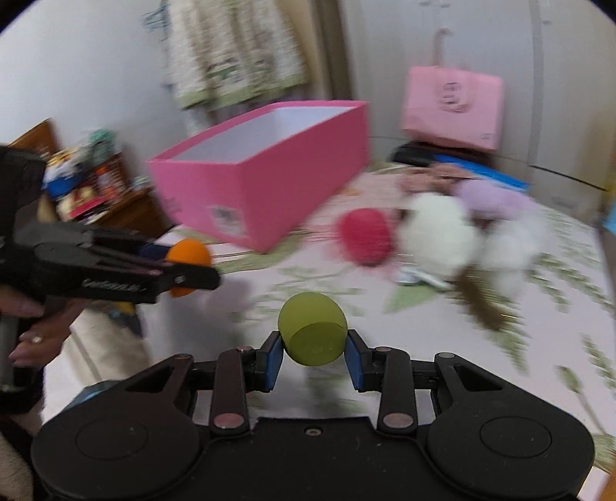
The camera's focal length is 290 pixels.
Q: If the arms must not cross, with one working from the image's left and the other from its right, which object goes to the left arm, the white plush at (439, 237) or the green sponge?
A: The green sponge.
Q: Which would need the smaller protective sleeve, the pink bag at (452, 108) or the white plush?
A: The white plush.
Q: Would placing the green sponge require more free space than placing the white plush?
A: No.
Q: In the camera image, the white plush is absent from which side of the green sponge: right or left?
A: Left.
